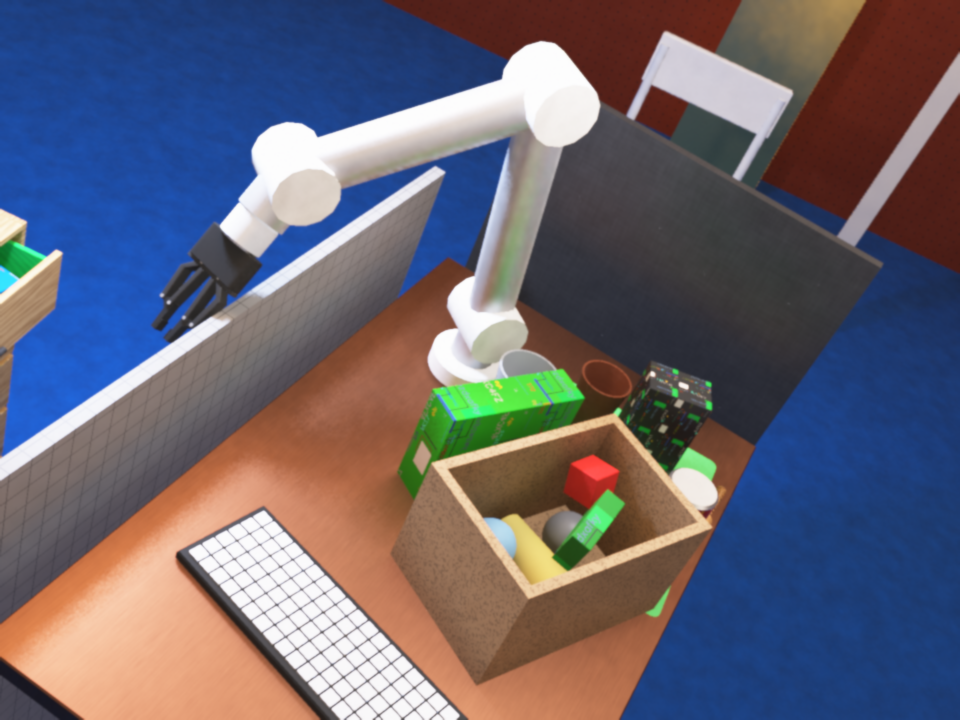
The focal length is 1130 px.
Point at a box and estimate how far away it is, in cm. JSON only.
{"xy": [667, 412], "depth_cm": 158.1}
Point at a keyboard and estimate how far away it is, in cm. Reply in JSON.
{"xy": [310, 625], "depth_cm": 127.0}
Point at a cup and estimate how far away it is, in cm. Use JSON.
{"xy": [605, 384], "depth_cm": 169.2}
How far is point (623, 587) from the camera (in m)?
1.355
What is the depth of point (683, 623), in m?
2.799
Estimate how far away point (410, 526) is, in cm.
136.0
